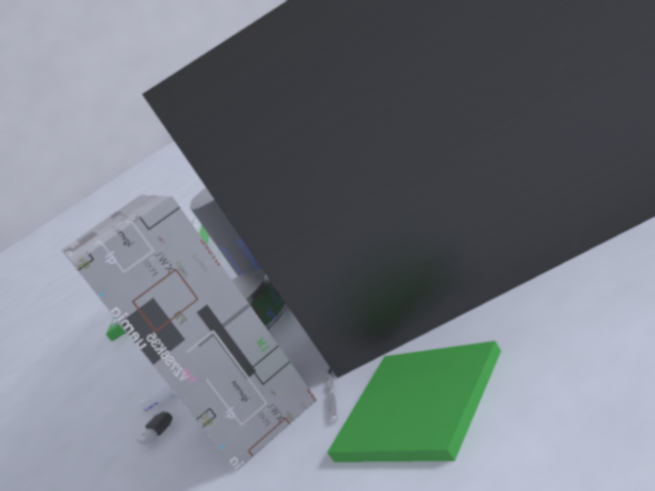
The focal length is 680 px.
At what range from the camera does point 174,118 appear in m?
0.396

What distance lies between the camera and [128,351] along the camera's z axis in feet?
2.516

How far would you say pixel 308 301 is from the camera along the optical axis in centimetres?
43.9

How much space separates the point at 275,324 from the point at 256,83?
0.868ft

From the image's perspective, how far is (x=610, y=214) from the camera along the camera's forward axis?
1.363 feet

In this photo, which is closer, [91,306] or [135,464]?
[135,464]

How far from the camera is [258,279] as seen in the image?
2.010 feet

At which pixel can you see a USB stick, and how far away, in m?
(156, 427), 0.531 m

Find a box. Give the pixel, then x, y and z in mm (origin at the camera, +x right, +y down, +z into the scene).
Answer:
[191,324], at (-81, 47, 409)

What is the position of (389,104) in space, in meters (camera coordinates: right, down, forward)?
(0.036, -0.081, 0.393)

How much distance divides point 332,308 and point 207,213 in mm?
265

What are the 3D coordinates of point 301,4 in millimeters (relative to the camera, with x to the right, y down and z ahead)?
(-14, -131, 373)

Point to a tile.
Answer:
[417, 405]

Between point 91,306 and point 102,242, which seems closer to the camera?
point 102,242

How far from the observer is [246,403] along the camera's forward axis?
0.428 m

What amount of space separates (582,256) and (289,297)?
0.606 feet

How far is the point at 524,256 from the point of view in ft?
1.397

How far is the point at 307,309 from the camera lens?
17.35 inches

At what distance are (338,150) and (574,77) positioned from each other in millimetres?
140

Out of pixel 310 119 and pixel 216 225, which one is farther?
pixel 216 225
